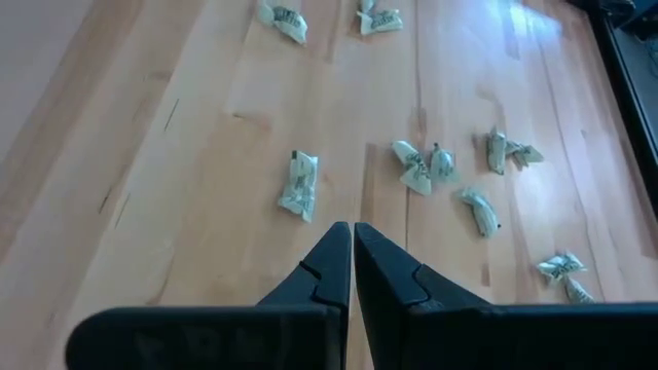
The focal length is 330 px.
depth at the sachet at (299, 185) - 26.7cm
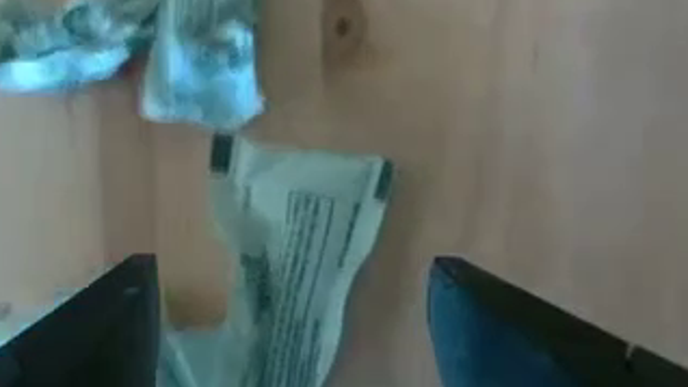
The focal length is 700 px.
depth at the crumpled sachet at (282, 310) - 12.4cm
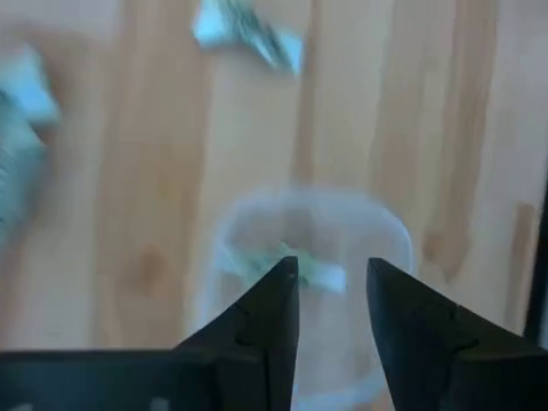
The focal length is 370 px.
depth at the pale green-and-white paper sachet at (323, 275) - 19.9cm
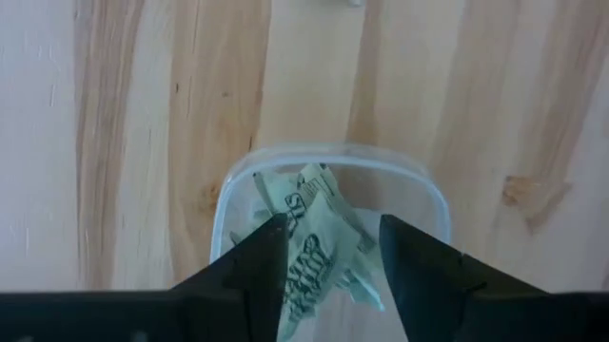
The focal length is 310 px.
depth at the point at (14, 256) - 15.8cm
